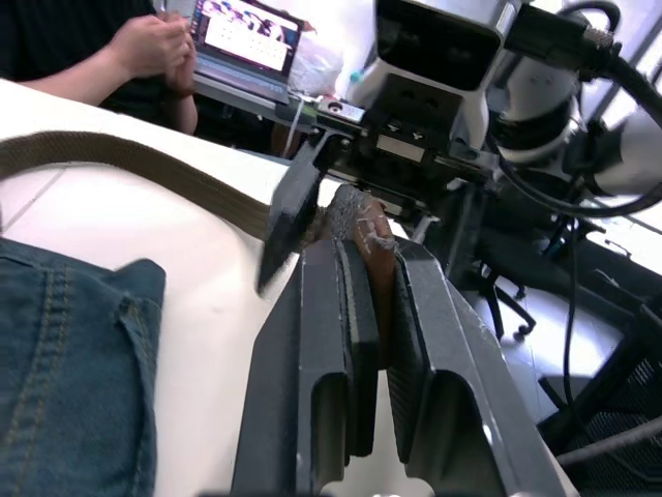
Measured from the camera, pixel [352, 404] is 6.3 cm away.
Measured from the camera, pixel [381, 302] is 7.2 cm away.
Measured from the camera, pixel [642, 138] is 26.3 cm away.
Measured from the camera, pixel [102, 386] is 21.1 cm away.
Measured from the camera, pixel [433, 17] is 12.8 cm away.
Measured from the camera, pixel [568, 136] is 29.4 cm away.
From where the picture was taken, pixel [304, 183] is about 15.3 cm away.
